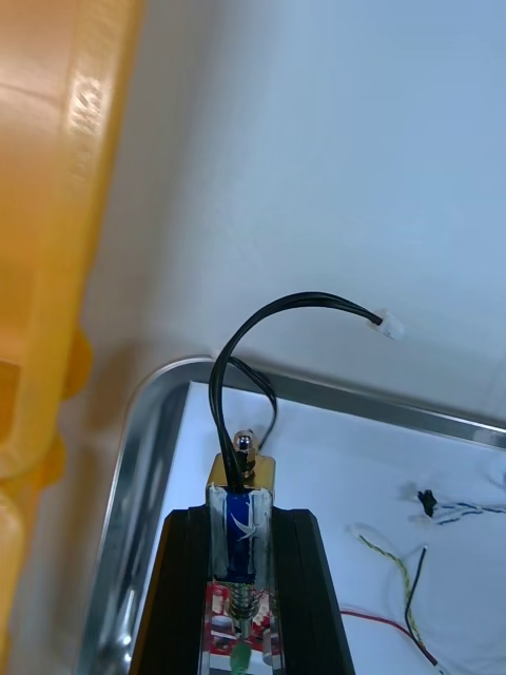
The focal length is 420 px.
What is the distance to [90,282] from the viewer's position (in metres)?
0.21

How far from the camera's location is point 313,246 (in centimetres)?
21.4

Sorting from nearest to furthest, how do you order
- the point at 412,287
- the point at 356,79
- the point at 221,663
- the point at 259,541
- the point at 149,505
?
the point at 259,541
the point at 356,79
the point at 412,287
the point at 149,505
the point at 221,663

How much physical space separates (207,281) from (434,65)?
0.15m

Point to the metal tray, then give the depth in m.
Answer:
[136,496], 0.224 m

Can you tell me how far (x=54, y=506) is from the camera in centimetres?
24.7

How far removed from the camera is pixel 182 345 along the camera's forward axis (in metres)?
0.23

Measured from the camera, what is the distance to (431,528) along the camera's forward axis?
25.8 cm

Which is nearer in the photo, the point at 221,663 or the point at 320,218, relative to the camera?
the point at 320,218

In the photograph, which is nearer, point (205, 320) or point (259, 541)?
point (259, 541)

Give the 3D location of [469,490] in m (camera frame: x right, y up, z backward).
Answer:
(0.139, -0.100, -0.252)

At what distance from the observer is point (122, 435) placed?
0.20 m

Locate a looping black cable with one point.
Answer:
(271, 306)

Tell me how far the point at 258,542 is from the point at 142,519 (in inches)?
6.64

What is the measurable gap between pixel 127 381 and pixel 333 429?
12.0 cm

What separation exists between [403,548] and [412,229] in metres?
0.20

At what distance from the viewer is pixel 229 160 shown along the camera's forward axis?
0.666ft

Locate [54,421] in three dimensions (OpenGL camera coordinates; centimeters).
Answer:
(-7.4, -3.7, -16.2)

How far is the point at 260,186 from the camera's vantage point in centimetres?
20.6
